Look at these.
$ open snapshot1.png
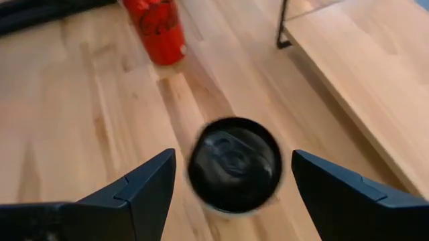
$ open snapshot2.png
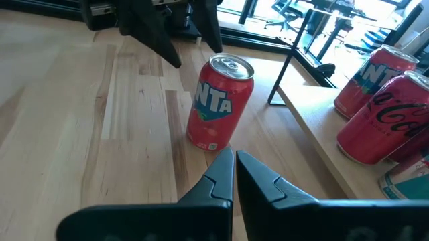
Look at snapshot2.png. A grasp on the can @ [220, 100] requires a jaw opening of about 6.2 cm.
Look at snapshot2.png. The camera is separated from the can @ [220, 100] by 24.9 cm.
